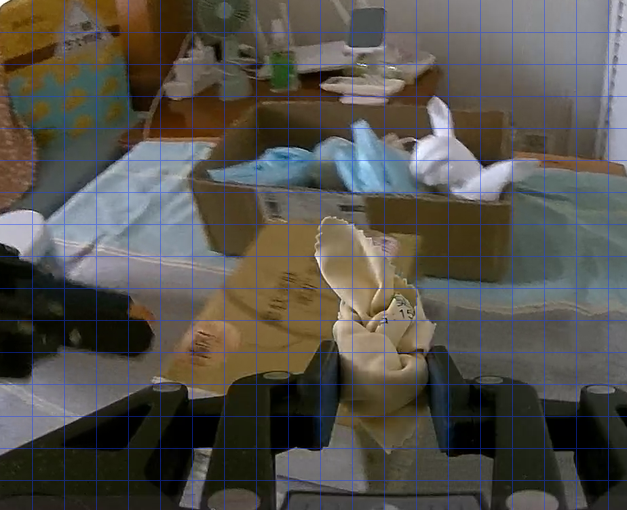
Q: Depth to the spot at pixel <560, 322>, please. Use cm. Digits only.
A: 27.6
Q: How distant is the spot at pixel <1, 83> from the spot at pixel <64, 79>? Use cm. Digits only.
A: 13.3
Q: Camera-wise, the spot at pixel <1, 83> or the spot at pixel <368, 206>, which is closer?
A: spot at pixel <368, 206>
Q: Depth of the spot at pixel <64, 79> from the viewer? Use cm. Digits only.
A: 84.2
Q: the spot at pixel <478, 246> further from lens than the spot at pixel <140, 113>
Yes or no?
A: no
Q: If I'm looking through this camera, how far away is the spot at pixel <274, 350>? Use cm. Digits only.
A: 22.1
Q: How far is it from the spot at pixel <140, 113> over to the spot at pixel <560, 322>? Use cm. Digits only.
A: 92.0
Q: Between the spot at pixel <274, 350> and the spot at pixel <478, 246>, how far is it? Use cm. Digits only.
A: 15.4
